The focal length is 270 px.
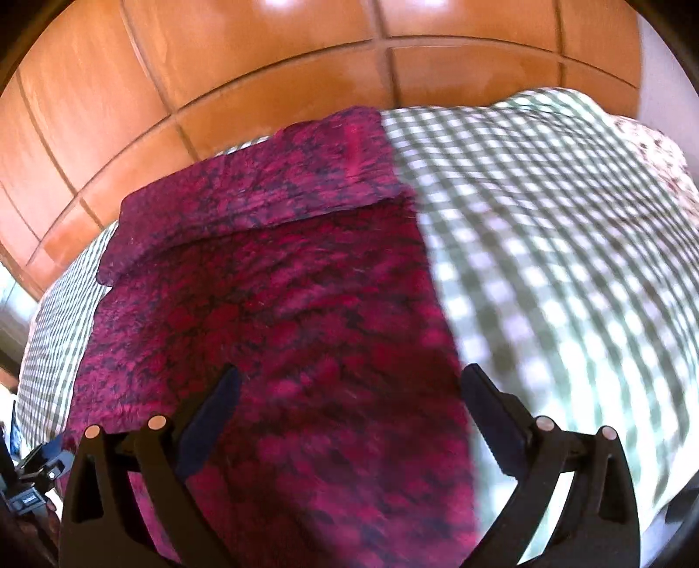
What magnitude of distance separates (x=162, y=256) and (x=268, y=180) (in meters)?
0.147

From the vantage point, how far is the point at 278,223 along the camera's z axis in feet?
0.730

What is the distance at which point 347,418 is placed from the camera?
0.124 meters

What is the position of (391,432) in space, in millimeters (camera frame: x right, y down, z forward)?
(21, 66, 114)

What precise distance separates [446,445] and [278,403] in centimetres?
9.0

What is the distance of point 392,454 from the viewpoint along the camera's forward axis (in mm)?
107

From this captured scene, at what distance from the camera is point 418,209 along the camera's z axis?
221 mm

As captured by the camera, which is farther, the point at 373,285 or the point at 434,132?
the point at 434,132

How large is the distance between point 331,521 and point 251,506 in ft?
0.139

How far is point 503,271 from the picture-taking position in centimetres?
15.8

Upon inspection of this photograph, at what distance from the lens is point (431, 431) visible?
108 millimetres

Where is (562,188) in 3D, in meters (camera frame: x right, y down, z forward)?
(0.239, -0.116, 0.213)

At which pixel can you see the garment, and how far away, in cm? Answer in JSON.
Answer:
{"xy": [271, 315], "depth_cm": 17.1}

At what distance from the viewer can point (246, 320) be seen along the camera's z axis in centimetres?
17.4

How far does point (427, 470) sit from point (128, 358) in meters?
0.247

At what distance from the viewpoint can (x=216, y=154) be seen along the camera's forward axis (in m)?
0.432

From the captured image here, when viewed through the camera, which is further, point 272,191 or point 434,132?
point 434,132

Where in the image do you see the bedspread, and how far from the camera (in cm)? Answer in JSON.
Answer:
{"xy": [546, 245], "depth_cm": 16.6}

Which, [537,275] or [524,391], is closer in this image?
[524,391]
